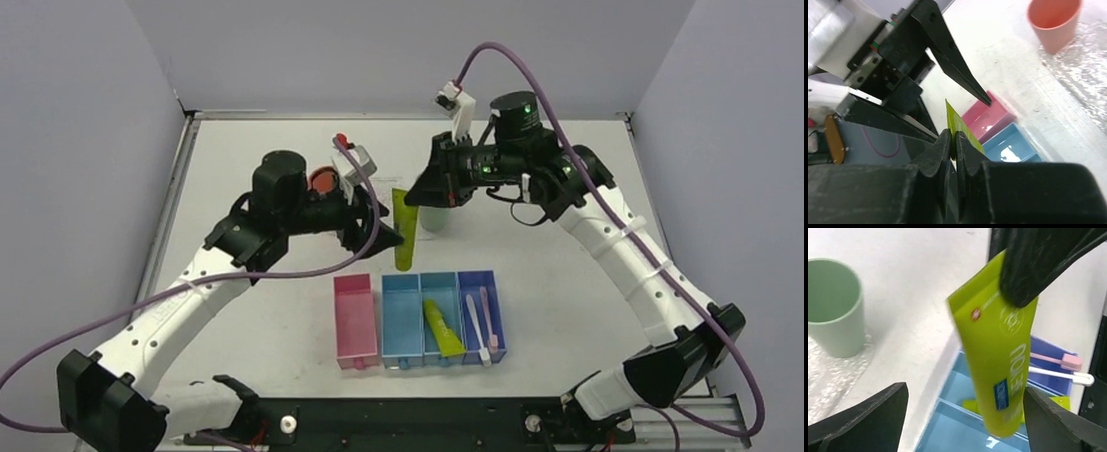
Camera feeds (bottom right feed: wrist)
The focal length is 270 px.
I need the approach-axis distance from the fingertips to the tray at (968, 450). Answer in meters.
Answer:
0.07 meters or so.
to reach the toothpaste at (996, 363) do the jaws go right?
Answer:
Yes.
